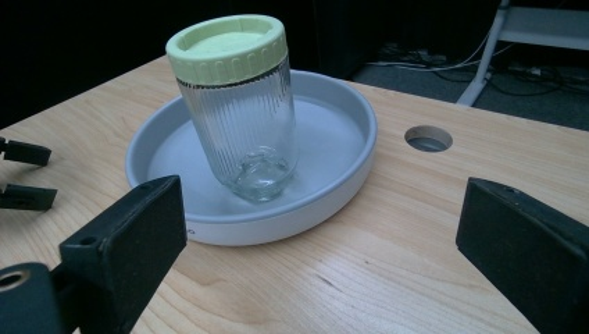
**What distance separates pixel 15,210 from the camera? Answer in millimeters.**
321 millimetres

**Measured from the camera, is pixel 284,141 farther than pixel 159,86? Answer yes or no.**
no

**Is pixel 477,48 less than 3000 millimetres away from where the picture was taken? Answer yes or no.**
yes

